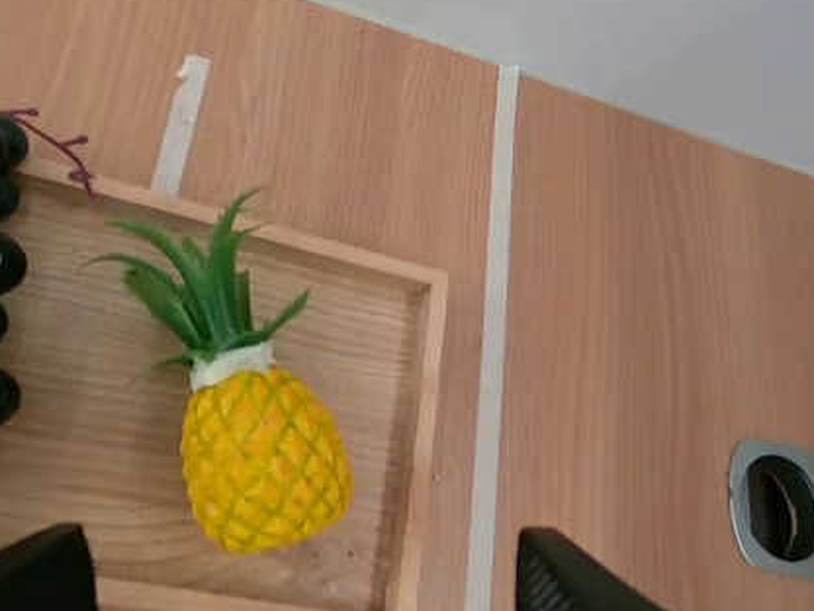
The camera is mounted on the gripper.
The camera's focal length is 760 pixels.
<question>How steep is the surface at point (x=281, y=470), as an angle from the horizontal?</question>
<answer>~4 degrees</answer>
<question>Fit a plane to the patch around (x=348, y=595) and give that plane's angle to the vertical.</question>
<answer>~89 degrees</answer>
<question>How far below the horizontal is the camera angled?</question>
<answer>~60 degrees</answer>
